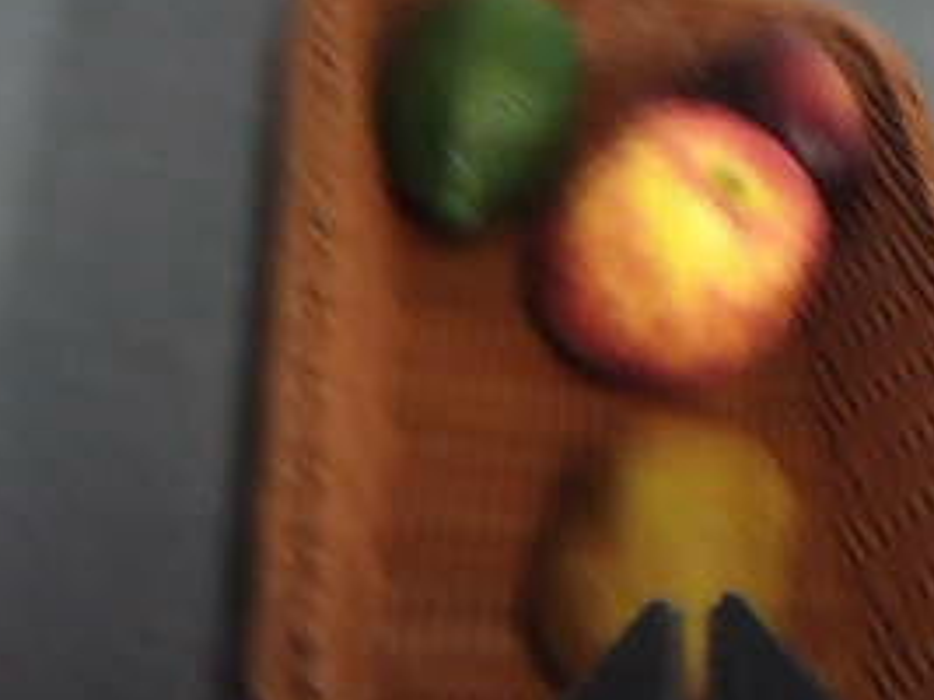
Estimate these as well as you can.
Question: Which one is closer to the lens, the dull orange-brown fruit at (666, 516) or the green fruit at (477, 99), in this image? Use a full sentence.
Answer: For the dull orange-brown fruit at (666, 516) versus the green fruit at (477, 99), closer to the camera is the dull orange-brown fruit.

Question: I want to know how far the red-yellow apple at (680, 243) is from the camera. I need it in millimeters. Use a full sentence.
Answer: The red-yellow apple at (680, 243) has a depth from the camera of 394mm.

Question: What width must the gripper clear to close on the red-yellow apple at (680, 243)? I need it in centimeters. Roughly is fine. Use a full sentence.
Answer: The red-yellow apple at (680, 243) is roughly 7cm across.

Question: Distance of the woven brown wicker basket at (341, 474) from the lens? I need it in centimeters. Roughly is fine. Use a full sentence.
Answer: In camera coordinates, the woven brown wicker basket at (341, 474) has a depth of 33cm.

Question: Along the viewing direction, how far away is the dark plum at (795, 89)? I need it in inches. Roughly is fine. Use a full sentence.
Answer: In camera coordinates, the dark plum at (795, 89) has a depth of 18in.

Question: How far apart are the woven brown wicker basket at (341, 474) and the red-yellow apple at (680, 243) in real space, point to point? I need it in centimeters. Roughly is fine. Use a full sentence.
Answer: From the woven brown wicker basket at (341, 474) to the red-yellow apple at (680, 243) it is 11cm.

